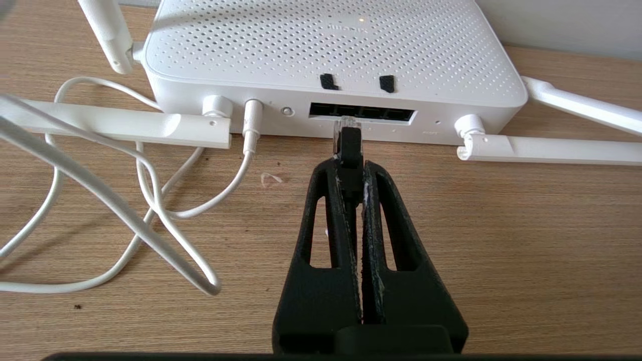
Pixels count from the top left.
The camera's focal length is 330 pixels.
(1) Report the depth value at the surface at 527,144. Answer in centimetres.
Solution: Around 16.4 centimetres.
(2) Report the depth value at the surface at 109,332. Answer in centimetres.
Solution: Around 11.6 centimetres.
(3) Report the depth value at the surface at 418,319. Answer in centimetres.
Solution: Around 7.0 centimetres.
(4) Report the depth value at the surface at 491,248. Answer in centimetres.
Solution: Around 15.7 centimetres.
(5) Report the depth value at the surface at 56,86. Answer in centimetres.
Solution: Around 17.3 centimetres.
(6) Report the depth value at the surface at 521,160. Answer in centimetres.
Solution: Around 16.4 centimetres.
